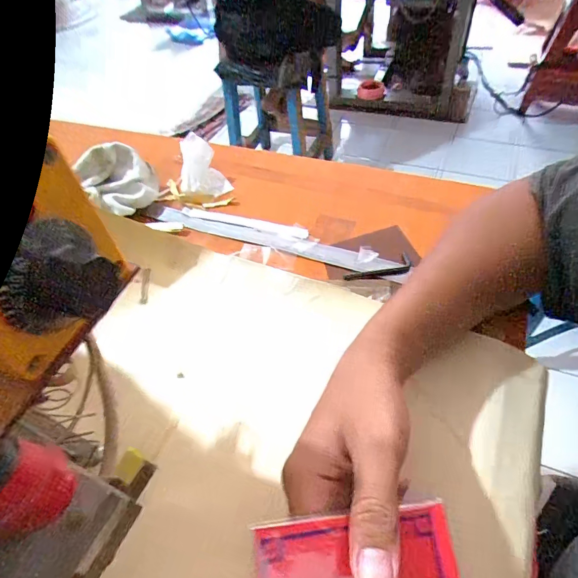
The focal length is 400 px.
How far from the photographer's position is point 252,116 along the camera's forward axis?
2.371 metres

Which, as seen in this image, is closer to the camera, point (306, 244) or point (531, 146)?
point (306, 244)

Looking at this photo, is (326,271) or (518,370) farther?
(326,271)

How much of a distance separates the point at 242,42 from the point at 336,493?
1637mm

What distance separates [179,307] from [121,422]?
4.71 inches

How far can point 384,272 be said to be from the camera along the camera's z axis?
1.387 ft

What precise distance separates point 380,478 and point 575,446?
1.196 meters

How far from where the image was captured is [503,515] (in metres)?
0.283

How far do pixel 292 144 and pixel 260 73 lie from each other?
54.8cm

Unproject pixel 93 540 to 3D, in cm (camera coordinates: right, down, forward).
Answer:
(-10.0, 12.9, 20.5)

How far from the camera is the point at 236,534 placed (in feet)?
0.929

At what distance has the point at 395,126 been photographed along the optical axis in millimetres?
2353

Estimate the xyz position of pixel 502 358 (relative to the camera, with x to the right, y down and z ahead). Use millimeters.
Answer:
(188, 61, 352)

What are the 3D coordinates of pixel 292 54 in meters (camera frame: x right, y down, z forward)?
(0.014, -0.870, 1.483)

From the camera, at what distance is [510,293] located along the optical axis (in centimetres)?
35.4

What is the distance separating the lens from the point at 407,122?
7.608ft

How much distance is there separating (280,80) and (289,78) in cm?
5.7

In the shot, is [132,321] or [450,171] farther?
[450,171]

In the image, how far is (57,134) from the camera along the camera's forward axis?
0.671 meters

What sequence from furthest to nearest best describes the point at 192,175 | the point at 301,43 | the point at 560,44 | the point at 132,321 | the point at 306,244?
the point at 560,44 → the point at 301,43 → the point at 192,175 → the point at 306,244 → the point at 132,321

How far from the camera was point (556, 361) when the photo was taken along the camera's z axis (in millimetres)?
1181

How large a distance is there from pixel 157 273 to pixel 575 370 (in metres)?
1.245

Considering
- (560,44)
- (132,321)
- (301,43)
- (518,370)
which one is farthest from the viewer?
(560,44)
